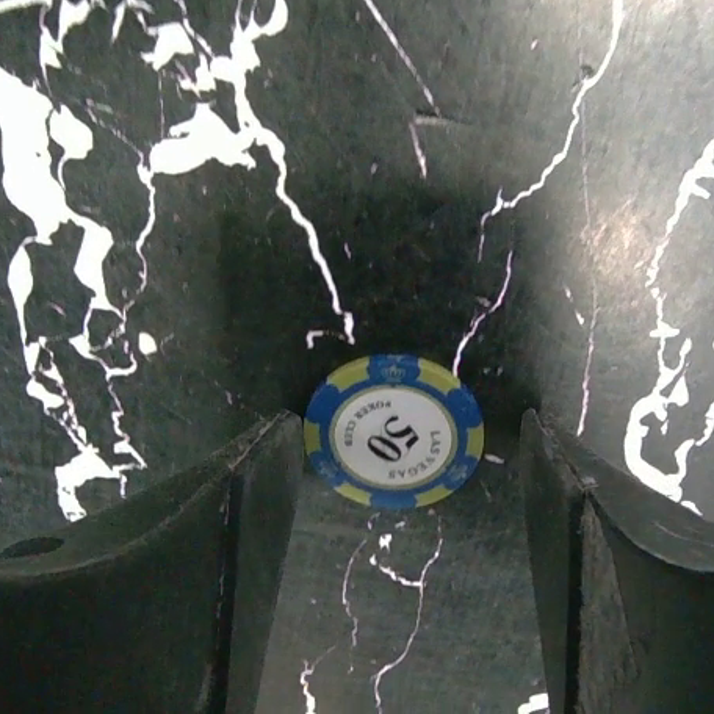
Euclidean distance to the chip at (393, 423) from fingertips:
0.006m
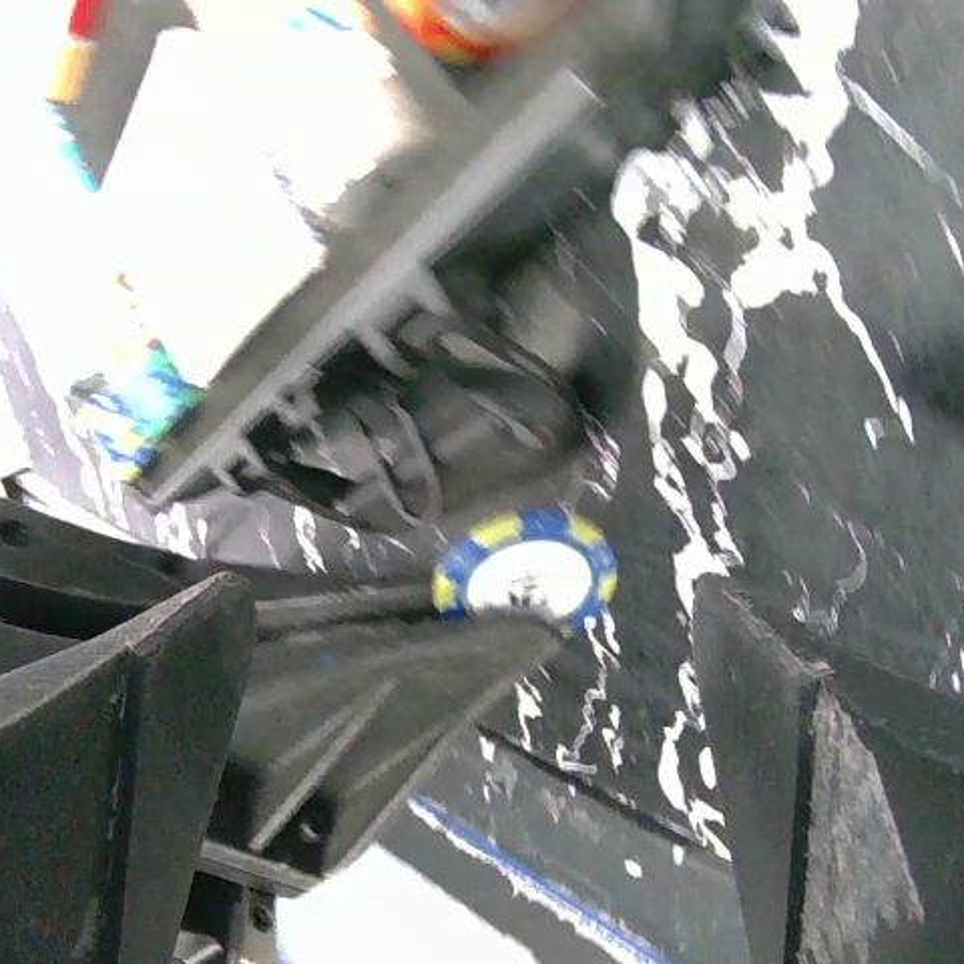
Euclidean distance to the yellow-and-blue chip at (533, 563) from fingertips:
0.037m
